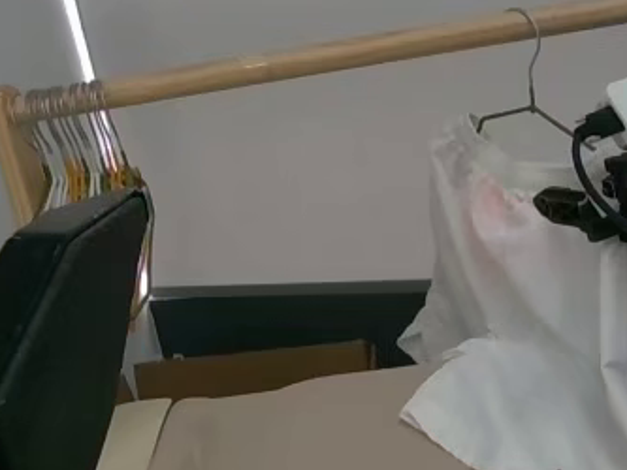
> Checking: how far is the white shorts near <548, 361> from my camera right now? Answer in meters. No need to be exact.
It's roughly 0.66 meters from the lens.
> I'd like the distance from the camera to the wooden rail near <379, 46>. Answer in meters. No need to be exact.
It's roughly 0.75 meters from the lens.
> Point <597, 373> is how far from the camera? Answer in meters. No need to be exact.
That's 0.60 meters.
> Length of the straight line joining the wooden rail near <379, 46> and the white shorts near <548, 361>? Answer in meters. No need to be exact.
Just about 0.35 meters.
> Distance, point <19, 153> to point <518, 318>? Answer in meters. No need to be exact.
Best guess: 0.51 meters.
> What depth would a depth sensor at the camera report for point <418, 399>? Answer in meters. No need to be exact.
0.68 meters or so.
